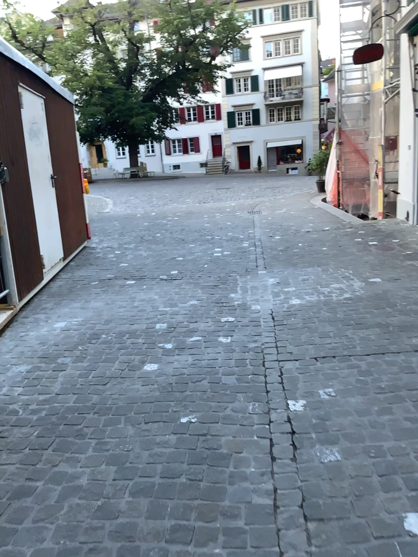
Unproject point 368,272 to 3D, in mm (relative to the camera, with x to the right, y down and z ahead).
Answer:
(1657, -4, 4824)

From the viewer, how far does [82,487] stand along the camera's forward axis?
1940mm

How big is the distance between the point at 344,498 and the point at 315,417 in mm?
579

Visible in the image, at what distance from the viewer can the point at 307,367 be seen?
2.91m

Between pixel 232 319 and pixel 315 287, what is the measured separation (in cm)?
111

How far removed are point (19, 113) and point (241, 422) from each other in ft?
12.4

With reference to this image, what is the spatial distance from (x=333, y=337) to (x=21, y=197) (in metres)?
3.14

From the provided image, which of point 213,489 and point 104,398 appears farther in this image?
point 104,398

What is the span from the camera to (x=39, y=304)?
4484 millimetres

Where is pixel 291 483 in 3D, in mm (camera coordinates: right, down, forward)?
(342, 861, 1900)

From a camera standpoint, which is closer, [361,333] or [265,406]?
[265,406]

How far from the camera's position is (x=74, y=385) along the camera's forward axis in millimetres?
2846

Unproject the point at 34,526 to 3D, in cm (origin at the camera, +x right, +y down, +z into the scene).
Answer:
(-65, 95, 174)

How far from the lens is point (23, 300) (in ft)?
14.6

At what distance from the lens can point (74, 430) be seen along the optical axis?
2.35 meters

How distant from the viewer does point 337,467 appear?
196 centimetres

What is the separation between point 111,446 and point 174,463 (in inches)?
13.5

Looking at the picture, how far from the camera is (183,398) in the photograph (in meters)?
2.64

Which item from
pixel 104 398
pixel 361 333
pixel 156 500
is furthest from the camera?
pixel 361 333

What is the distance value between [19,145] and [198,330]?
2.52 metres

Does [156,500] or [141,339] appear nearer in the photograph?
[156,500]

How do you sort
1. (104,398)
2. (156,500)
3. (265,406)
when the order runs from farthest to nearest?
(104,398), (265,406), (156,500)

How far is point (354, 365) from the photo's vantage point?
286cm
